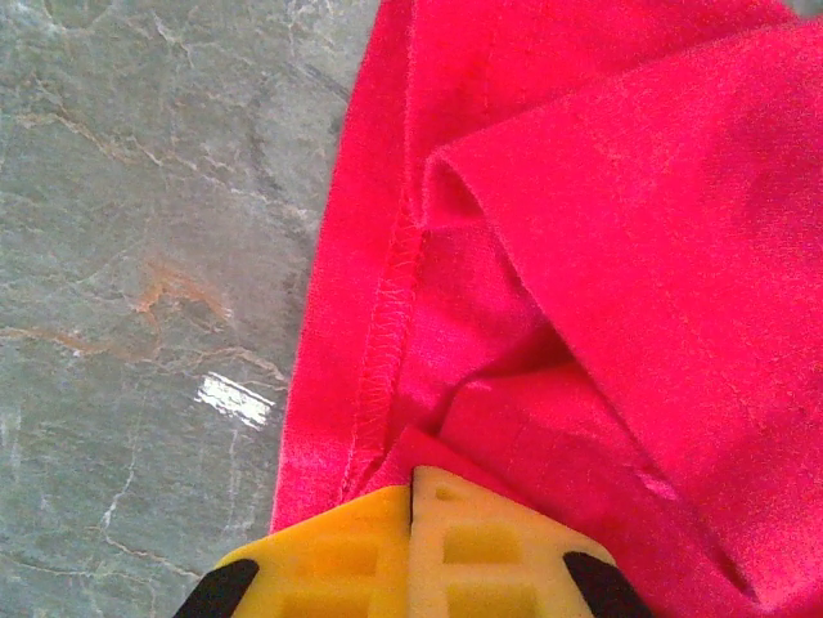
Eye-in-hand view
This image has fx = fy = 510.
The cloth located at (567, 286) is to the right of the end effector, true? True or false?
true
